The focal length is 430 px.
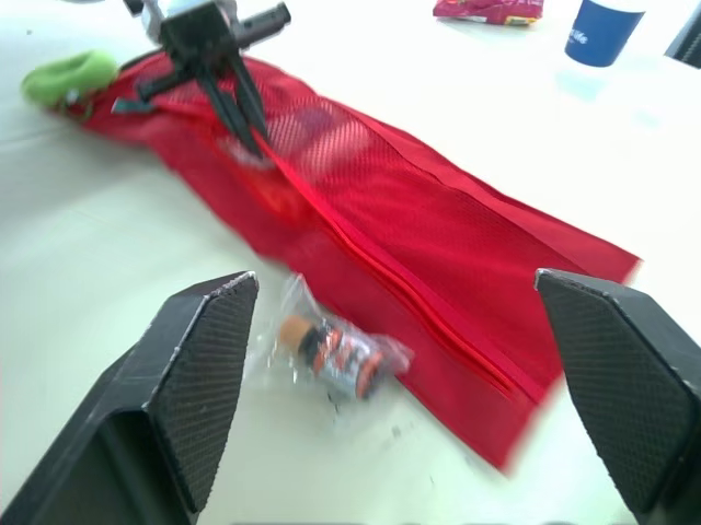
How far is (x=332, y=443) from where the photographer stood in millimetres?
214

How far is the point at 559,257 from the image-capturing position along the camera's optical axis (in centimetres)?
29.2

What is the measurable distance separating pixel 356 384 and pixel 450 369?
57mm

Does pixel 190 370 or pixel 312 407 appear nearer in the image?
pixel 190 370

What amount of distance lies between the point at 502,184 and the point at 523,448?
228 millimetres

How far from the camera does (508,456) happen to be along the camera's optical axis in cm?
21.5

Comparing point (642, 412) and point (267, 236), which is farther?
point (267, 236)

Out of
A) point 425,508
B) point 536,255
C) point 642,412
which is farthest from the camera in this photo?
point 536,255

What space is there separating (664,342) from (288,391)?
191mm

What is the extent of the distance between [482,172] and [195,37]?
0.25 m

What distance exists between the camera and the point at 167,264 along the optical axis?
27.8 cm

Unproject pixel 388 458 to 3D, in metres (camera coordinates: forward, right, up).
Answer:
(0.212, 0.019, -0.098)

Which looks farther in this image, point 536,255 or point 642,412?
point 536,255

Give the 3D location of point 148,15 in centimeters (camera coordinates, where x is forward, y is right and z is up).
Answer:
(28.5, -13.7, 16.8)

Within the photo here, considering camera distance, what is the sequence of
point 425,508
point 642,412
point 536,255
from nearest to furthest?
point 642,412 < point 425,508 < point 536,255

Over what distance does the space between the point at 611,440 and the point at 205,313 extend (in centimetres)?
7.4

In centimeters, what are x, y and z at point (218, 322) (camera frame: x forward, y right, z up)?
(7.7, -2.4, -1.1)

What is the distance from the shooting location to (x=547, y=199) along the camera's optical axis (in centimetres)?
36.4

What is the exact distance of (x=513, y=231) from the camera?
0.30 metres

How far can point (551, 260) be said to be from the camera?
28.9cm

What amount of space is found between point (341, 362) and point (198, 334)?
15.6 cm

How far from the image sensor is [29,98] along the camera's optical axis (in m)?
0.35

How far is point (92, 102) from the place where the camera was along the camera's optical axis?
14.12 inches
